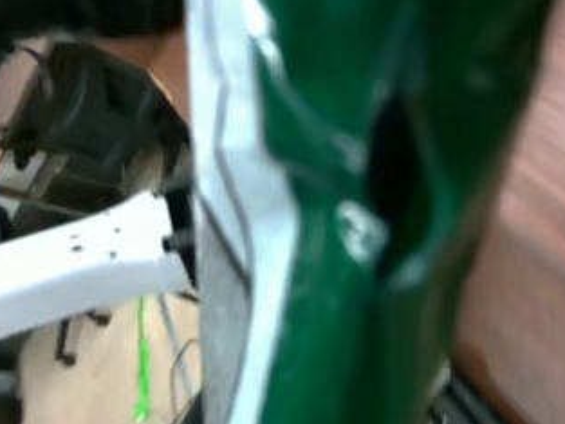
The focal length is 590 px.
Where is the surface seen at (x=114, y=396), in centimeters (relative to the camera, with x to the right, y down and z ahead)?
(-65.2, 71.0, 229.5)

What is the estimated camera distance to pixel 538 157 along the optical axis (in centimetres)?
40.1

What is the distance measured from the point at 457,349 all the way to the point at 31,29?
33.4cm

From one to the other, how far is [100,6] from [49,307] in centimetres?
22.4

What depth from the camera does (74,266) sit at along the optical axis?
0.383 meters

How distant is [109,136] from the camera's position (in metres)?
2.005

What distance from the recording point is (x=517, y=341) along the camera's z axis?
38.5cm

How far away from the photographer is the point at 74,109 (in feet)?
6.061

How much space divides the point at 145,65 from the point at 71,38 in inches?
26.31

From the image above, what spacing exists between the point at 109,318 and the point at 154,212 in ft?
7.283

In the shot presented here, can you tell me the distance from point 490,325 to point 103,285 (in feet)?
0.852

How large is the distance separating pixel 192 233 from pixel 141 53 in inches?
24.28

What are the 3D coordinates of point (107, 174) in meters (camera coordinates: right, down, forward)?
(-0.658, -0.143, 2.174)

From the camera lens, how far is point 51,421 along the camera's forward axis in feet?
0.235

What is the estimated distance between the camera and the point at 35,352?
9.745ft

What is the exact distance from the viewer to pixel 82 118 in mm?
1879

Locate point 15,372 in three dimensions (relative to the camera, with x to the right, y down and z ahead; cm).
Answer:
(-141.7, 84.9, 310.8)

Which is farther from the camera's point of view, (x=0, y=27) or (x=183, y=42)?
(x=183, y=42)

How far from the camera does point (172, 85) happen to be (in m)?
0.839
